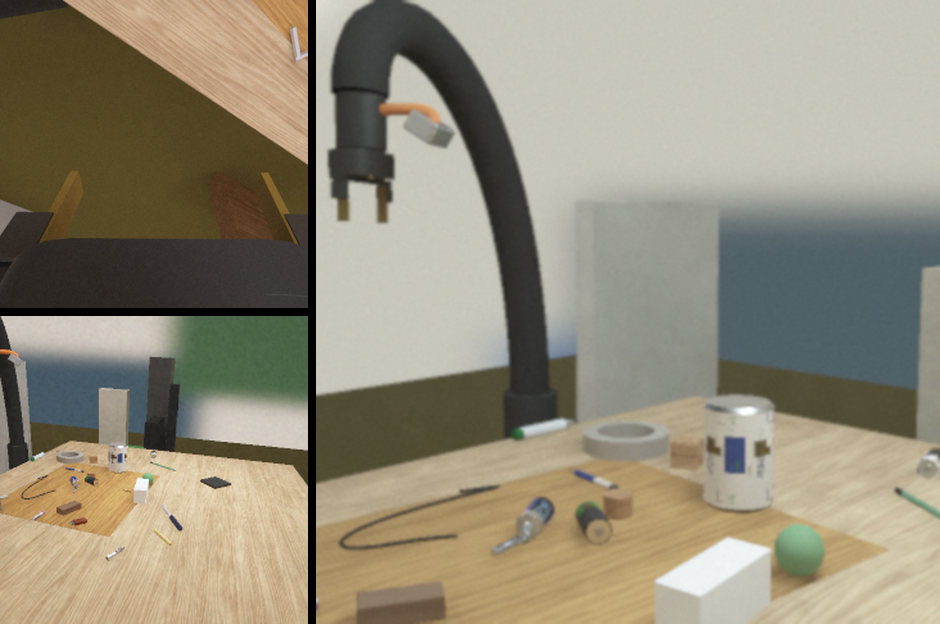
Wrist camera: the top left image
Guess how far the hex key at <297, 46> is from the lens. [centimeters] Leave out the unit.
34.9

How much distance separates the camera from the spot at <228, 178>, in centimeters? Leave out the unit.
147.8

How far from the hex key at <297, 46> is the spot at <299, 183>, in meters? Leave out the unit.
1.409

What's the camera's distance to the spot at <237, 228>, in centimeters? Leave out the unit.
111.8

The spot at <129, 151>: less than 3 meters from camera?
Yes

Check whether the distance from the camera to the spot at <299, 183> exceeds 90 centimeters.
Yes

